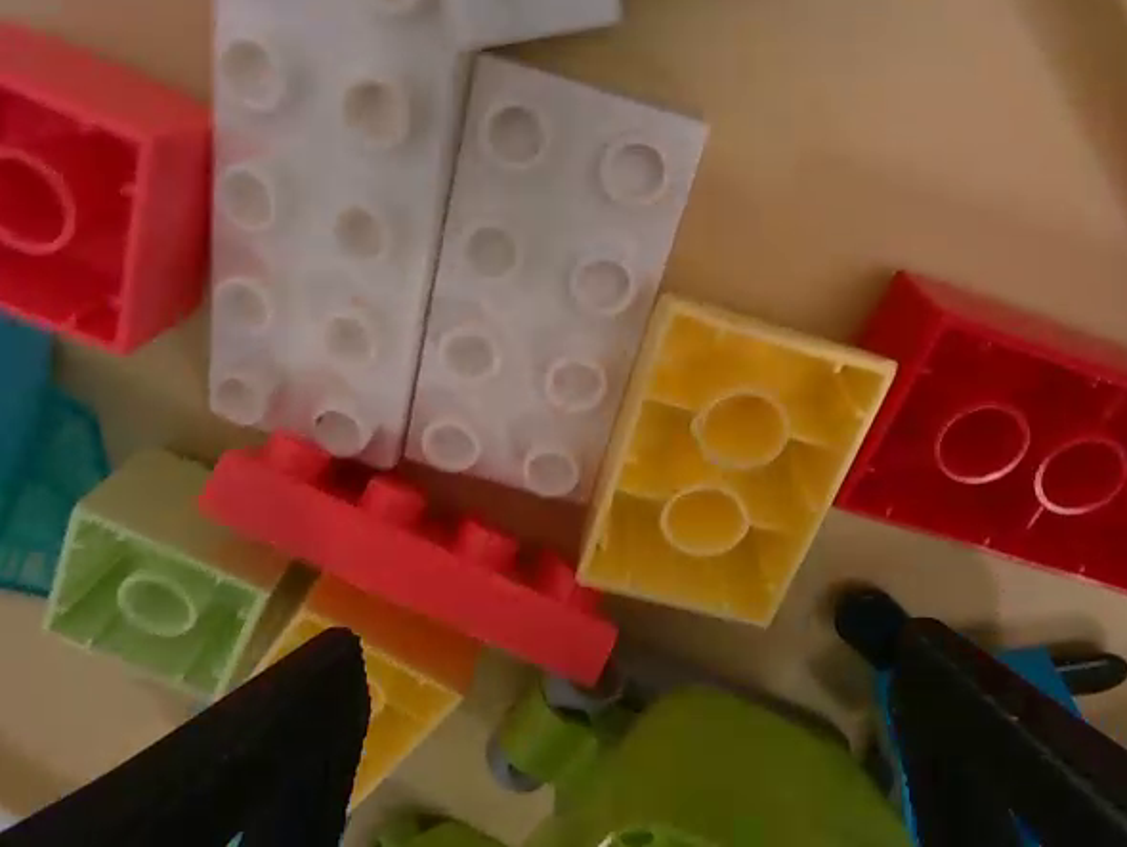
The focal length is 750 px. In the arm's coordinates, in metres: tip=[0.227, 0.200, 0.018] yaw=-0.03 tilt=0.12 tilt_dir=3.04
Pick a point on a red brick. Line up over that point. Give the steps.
Red brick: pixel (1063, 448)
Where the gripper would land: (648, 554)
Error right in the image ≈ 0.058 m
Error up in the image ≈ 0.020 m
Image right, in the arm's axes = (cos(yaw), sin(yaw)) = (cos(-0.03), sin(-0.03)) = (1.000, -0.030)
Image up, in the arm's axes = (-sin(yaw), cos(yaw)) = (0.030, 1.000)
Move = error right × image right + error up × image up = 0.058 × (1.000, -0.030) + 0.020 × (0.030, 1.000) = (0.059, 0.018) m
Goal = tip + move = (0.227, 0.200) + (0.059, 0.018) = (0.286, 0.218) m
Distance to move = √(0.059² + 0.018²) = 0.062 m
Lined up before moving (within 0.02 m)? 0.062 ≥ 0.02, so no
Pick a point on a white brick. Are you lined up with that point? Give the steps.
White brick: pixel (556, 285)
Where the gripper would land: (648, 554)
Error right in the image ≈ -0.014 m
Error up in the image ≈ 0.040 m
Image right, in the arm's axes = (cos(yaw), sin(yaw)) = (cos(-0.03), sin(-0.03)) = (1.000, -0.030)
Image up, in the arm's axes = (-sin(yaw), cos(yaw)) = (0.030, 1.000)
Move = error right × image right + error up × image up = -0.014 × (1.000, -0.030) + 0.040 × (0.030, 1.000) = (-0.013, 0.040) m
Goal = tip + move = (0.227, 0.200) + (-0.013, 0.040) = (0.214, 0.240) m
Distance to move = √((-0.013)² + 0.040²) = 0.042 m
Lined up (within 0.02 m)? 0.042 ≥ 0.02, so no
